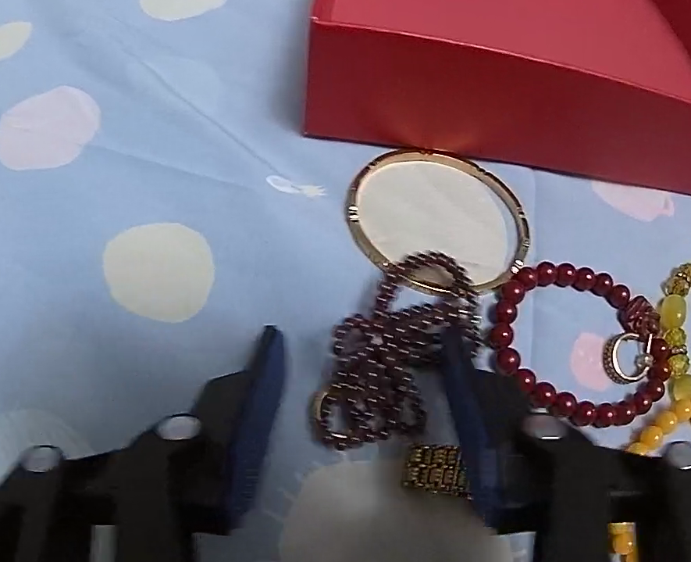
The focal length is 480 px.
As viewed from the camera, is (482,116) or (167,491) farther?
(482,116)

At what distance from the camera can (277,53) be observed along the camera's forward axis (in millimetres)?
179

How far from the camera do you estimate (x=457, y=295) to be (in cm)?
13.9

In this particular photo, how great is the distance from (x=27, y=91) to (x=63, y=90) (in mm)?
19

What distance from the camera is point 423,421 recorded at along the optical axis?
121 millimetres

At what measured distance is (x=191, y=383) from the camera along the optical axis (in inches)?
4.75

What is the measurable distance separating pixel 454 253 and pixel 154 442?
10.4cm

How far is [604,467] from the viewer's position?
0.067m

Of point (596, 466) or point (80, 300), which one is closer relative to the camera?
point (596, 466)

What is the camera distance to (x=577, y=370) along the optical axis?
0.440 feet

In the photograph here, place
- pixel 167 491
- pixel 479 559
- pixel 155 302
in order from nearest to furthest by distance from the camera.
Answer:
pixel 167 491 → pixel 479 559 → pixel 155 302

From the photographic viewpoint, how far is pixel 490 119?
145mm

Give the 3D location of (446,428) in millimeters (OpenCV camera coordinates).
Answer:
(27, 40, 124)

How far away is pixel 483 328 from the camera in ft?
0.452

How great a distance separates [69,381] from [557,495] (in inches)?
4.67

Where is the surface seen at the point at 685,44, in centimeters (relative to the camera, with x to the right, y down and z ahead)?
(22.7, -14.7, 23.1)

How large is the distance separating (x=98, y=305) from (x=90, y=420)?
33 mm

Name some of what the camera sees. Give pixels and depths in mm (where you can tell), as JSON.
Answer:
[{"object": "bangle", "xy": [441, 220]}, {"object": "box", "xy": [523, 32], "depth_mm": 208}, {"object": "garnet strand", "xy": [390, 356]}]
